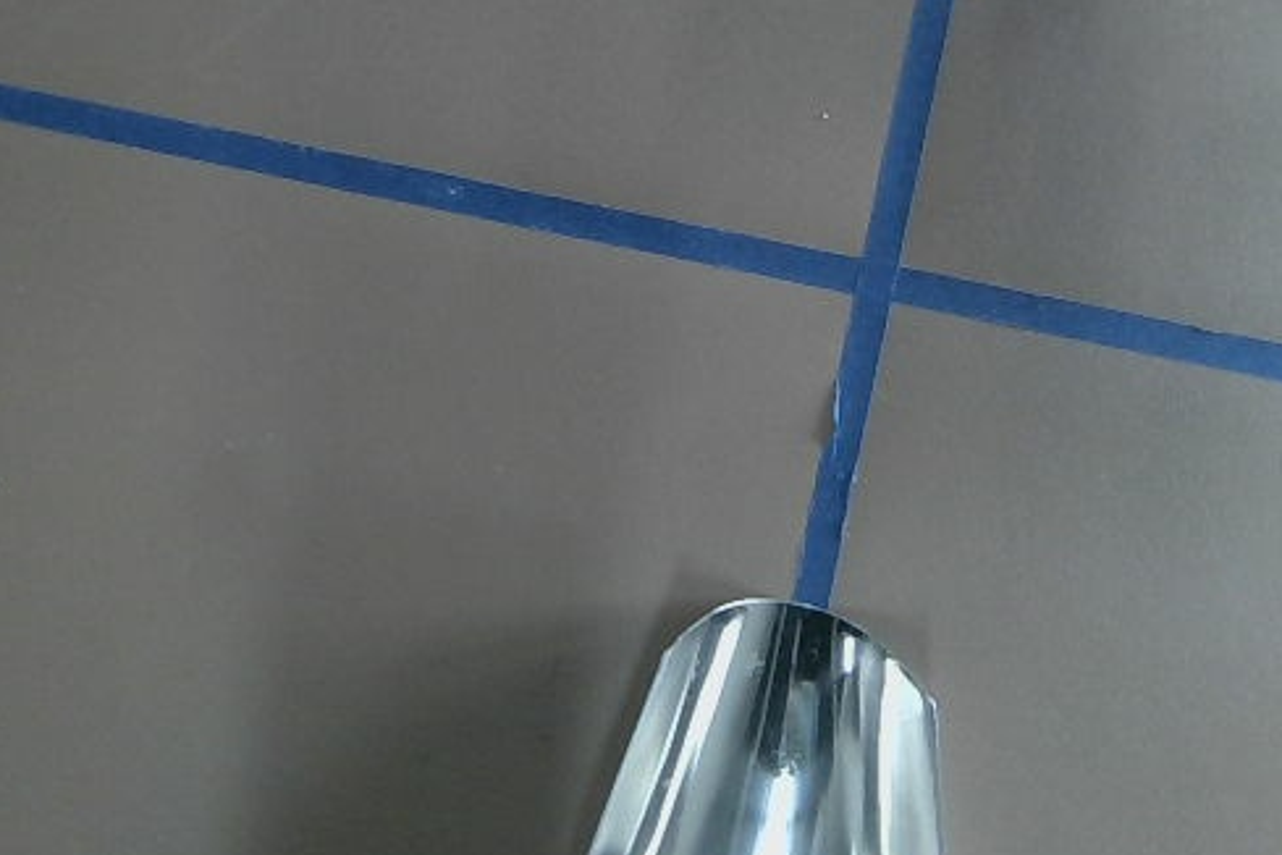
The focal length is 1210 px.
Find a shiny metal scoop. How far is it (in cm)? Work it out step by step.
Pixel: (774, 803)
Endpoints: (620, 768), (937, 768)
Apparent size = 937 - 620 = 317 px
True size ≈ 8.2 cm
Distance from the camera = focal length × true size / apparent size = 1210 × 8.2 / 317 = 31.3 cm
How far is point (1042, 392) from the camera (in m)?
0.328
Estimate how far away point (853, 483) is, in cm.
32.8
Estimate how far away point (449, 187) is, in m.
0.335
